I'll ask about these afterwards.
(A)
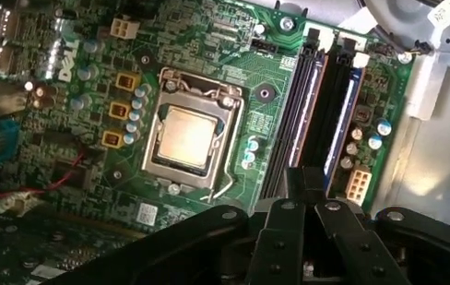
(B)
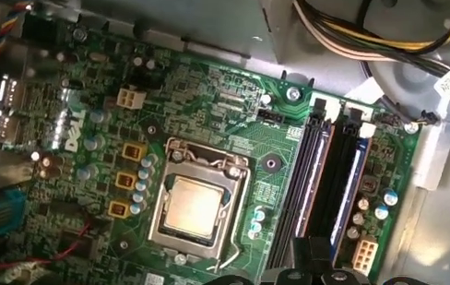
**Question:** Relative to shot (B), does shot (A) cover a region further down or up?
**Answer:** Down.

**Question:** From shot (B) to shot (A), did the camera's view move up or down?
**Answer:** Down.

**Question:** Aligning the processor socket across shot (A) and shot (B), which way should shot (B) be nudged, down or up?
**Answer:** Up.

